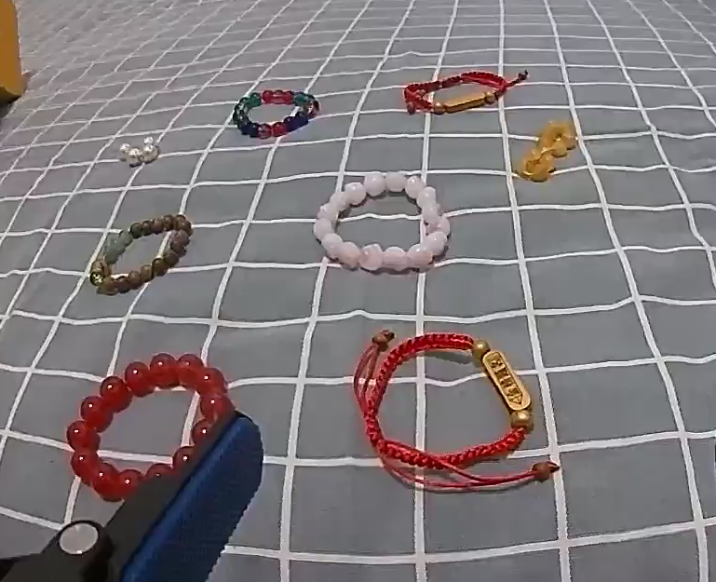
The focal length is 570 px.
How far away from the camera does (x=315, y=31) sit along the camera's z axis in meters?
0.524

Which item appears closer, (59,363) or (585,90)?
(59,363)

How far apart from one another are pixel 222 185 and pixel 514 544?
26.2 cm

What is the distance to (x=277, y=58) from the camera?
1.587 ft

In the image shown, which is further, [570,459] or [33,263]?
[33,263]

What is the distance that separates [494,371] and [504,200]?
120 millimetres

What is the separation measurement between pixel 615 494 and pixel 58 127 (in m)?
0.504

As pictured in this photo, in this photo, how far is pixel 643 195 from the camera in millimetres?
285

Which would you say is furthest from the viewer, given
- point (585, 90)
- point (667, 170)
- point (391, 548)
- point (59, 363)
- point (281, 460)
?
point (585, 90)

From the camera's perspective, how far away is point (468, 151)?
0.332 m

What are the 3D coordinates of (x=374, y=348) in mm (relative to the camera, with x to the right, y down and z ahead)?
(7, 24, 238)

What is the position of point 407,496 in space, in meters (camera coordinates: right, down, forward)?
(0.015, 0.072, 0.192)

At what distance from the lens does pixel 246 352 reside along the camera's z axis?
0.249 meters

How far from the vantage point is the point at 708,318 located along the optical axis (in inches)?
8.67

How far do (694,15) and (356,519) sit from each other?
59.6 cm

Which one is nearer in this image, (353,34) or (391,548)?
(391,548)

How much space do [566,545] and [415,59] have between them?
1.271 ft

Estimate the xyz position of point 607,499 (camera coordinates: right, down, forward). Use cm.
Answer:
(8.2, 7.4, 17.5)

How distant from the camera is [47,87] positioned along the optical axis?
1.775 feet

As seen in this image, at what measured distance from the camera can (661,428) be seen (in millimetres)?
186

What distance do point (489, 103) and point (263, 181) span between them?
0.530 ft

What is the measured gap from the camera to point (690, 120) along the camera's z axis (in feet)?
1.070

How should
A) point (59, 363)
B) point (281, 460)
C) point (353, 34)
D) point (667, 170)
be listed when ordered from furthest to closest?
point (353, 34)
point (667, 170)
point (59, 363)
point (281, 460)
